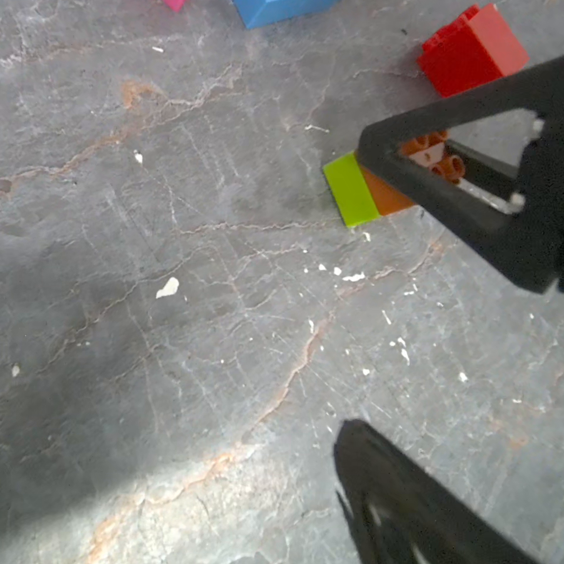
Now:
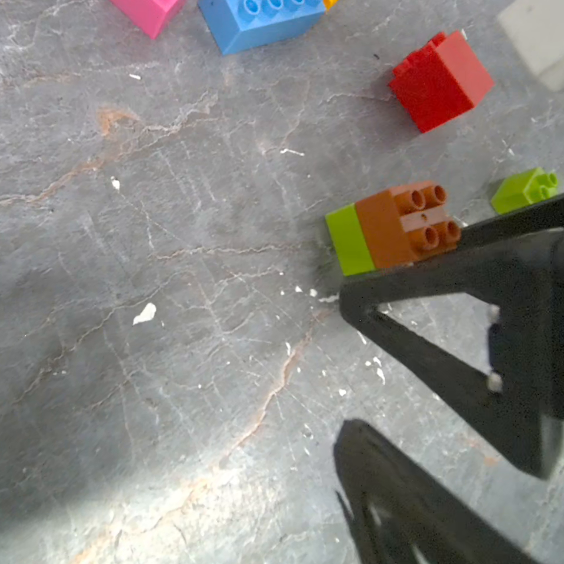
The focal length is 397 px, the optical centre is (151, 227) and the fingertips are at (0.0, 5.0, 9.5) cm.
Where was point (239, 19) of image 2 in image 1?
out of view
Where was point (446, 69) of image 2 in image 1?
[478, 43]
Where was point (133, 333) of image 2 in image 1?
[156, 306]
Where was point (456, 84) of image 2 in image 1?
[489, 59]
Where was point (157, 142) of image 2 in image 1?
[180, 116]
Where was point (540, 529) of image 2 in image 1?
out of view
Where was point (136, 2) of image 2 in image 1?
out of view
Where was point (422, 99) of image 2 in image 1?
[452, 75]
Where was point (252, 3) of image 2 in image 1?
out of view
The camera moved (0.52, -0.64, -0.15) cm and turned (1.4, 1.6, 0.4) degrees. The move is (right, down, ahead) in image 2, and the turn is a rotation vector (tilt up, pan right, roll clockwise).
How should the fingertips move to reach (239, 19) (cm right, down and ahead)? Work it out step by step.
Match in image 1: out of view, so can't triangulate
Depth ≈ 19.7 cm
Right of the camera ≈ 4.4 cm
Down from the camera ≈ -9.6 cm
Offset = (right, down, depth) - fingertips = (4.4, -9.6, 19.7) - (0.0, 5.0, 9.5) = (4.4, -14.6, 10.2) cm
Between the fingers? no
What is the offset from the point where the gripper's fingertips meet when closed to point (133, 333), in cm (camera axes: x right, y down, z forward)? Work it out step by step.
Match in image 1: (156, 306)
Lens distortion: small, but non-square pixels can throw off triangulation
Depth ≈ 16.2 cm
Right of the camera ≈ -0.7 cm
Down from the camera ≈ 4.1 cm
Offset = (right, down, depth) - fingertips = (-0.7, 4.1, 16.2) - (0.0, 5.0, 9.5) = (-0.7, -0.9, 6.7) cm
Between the fingers? no
